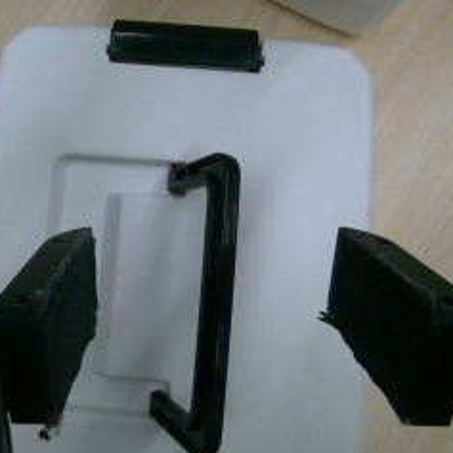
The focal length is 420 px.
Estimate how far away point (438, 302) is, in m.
0.068
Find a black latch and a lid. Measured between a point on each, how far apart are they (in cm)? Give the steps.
Black latch: at (188, 43), depth ≈ 18.6 cm
Lid: at (308, 155), depth ≈ 18.6 cm
Offset across the image ≈ 7.4 cm
Depth offset = 18.6 − 18.6 = 0.0 cm
Distance = √(offset across the image² + depth offset²) = √(7.4² + 0.0²) = 7.4 cm
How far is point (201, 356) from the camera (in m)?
0.139
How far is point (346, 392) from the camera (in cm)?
17.8
